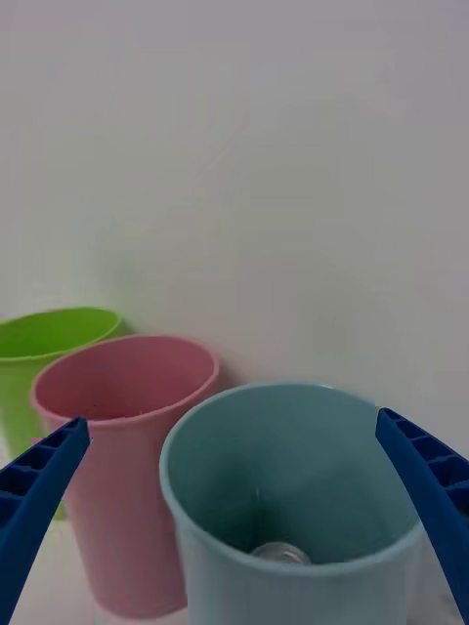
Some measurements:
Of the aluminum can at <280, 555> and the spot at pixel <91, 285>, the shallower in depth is the aluminum can at <280, 555>.
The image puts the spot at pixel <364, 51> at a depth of 240 millimeters.
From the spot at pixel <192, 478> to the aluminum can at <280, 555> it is 137 millimeters.
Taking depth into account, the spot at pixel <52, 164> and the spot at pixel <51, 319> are 213 millimeters apart.
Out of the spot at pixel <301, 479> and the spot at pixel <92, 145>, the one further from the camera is the spot at pixel <92, 145>.
